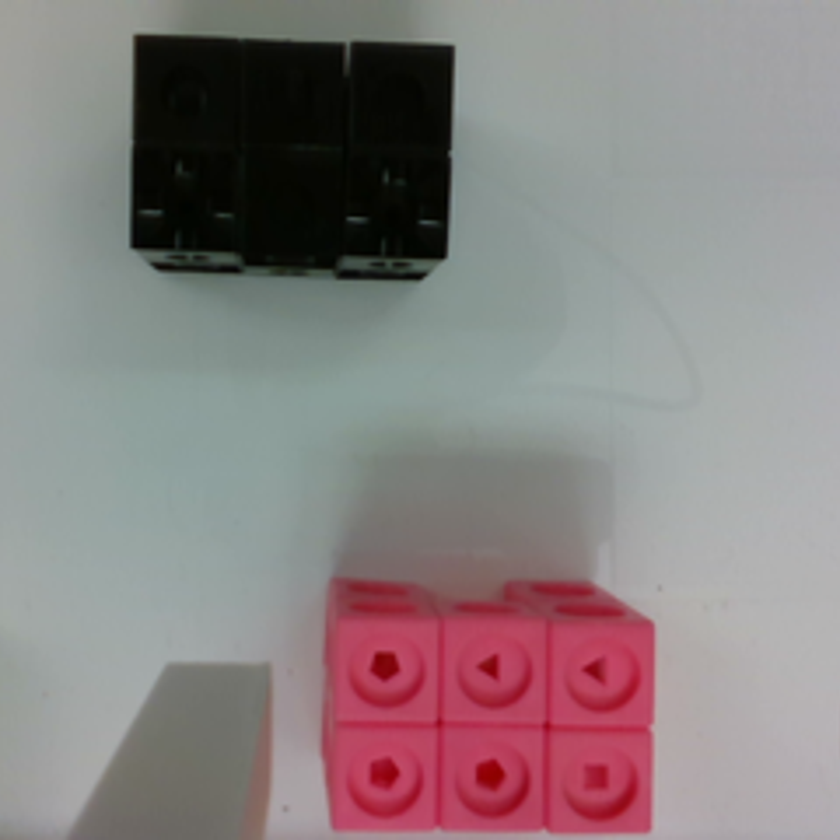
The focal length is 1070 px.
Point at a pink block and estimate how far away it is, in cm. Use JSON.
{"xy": [600, 771], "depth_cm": 20.1}
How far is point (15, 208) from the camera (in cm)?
22.8
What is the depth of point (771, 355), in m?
0.235
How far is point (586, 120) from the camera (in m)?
0.231
